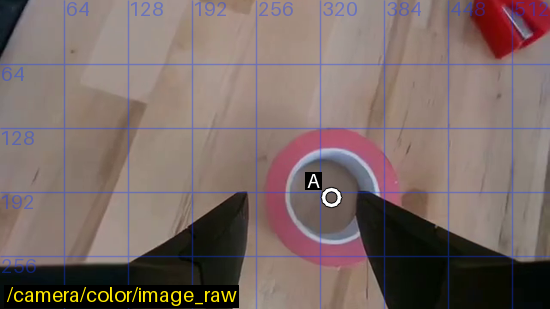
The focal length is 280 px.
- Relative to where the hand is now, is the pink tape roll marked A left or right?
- Right.
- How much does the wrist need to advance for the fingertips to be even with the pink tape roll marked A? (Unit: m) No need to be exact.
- Around 0.04 meters.
